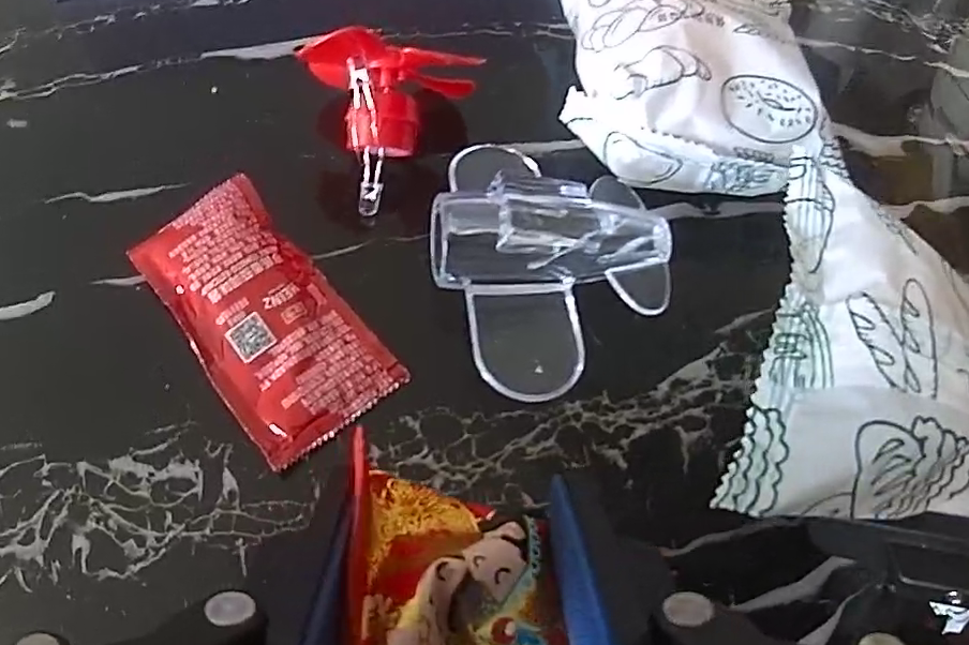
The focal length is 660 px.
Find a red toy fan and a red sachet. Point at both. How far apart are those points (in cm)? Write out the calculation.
Red toy fan: at (352, 59), depth ~ 15.6 cm
Red sachet: at (286, 354), depth ~ 14.8 cm
Difference in the image plane ~ 7.4 cm
Depth difference = 15.6 - 14.8 = 0.8 cm
Total distance = sqrt(difference in the image plane**2 + depth difference**2) = sqrt(7.4**2 + 0.8**2) = 7.4 cm
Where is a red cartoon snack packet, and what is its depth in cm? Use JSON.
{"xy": [453, 611], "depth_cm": 9.6}
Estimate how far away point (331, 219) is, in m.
0.172
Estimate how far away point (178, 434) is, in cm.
14.2
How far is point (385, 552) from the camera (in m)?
0.103
